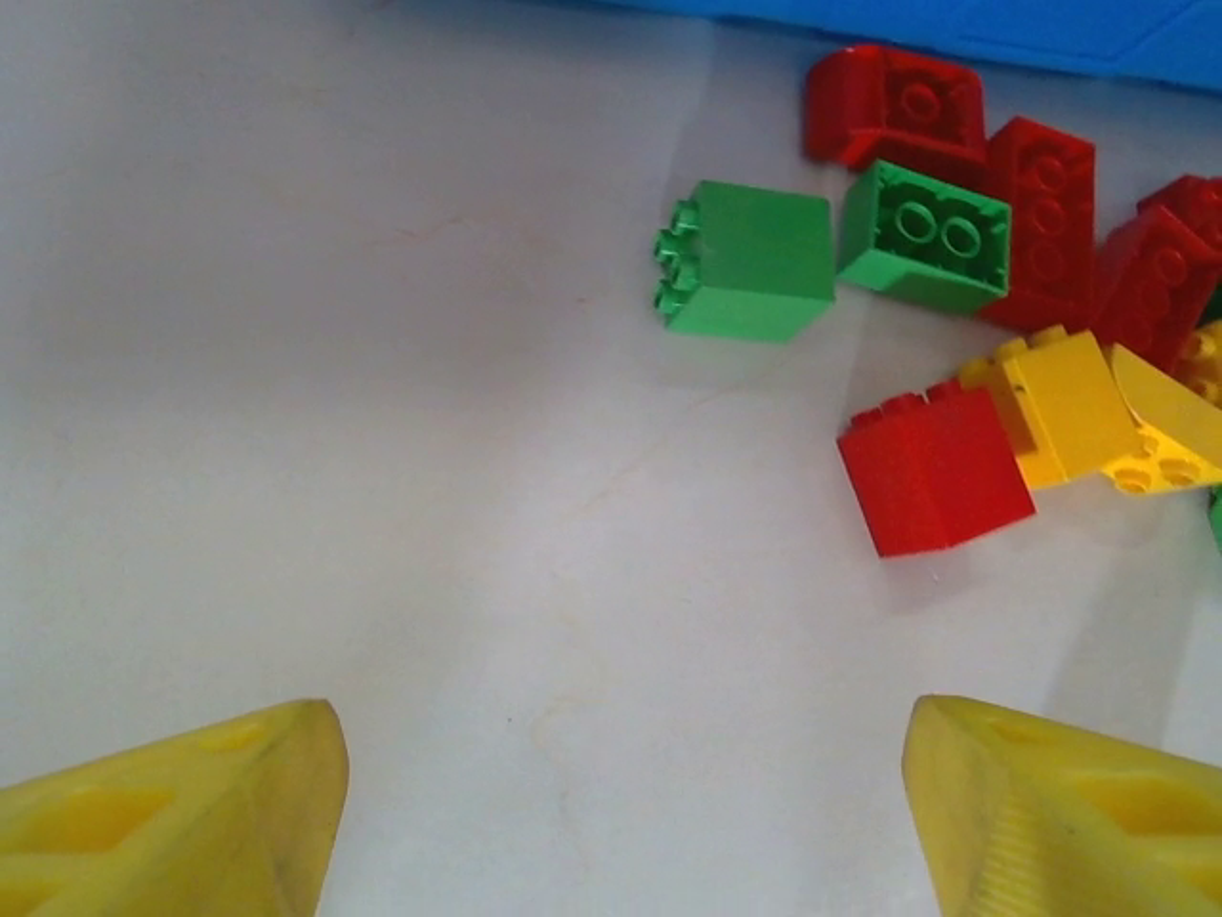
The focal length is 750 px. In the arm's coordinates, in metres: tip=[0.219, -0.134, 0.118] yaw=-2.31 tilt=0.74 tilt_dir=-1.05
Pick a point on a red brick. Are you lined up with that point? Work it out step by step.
Red brick: at (934, 465)
Where the gripper would land if it went straight down: (514, 692)
Offset right in the image ≈ 0.105 m
Offset up in the image ≈ 0.057 m
Image right, in the arm's axes = (cos(yaw), sin(yaw)) = (cos(-2.31), sin(-2.31)) = (-0.674, -0.739)
Image up, in the arm's axes = (-sin(yaw), cos(yaw)) = (0.739, -0.674)
Move = offset right × image right + offset up × image up = 0.105 × (-0.674, -0.739) + 0.057 × (0.739, -0.674) = (-0.029, -0.116) m
New position = tip + move = (0.219, -0.134) + (-0.029, -0.116) = (0.190, -0.250) m
Distance to move = √((-0.029)² + (-0.116)²) = 0.120 m
Lined up (within 0.02 m)? 0.120 ≥ 0.02, so no
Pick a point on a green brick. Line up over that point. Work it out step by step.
Green brick: at (749, 260)
Where the gripper would land if it went straight down: (514, 692)
Offset right in the image ≈ 0.055 m
Offset up in the image ≈ 0.109 m
Image right, in the arm's axes = (cos(yaw), sin(yaw)) = (cos(-2.31), sin(-2.31)) = (-0.674, -0.739)
Image up, in the arm's axes = (-sin(yaw), cos(yaw)) = (0.739, -0.674)
Move = offset right × image right + offset up × image up = 0.055 × (-0.674, -0.739) + 0.109 × (0.739, -0.674) = (0.043, -0.114) m
New position = tip + move = (0.219, -0.134) + (0.043, -0.114) = (0.262, -0.248) m
Distance to move = √(0.043² + (-0.114)²) = 0.122 m
Lined up already (within 0.02 m)? 0.122 ≥ 0.02, so no
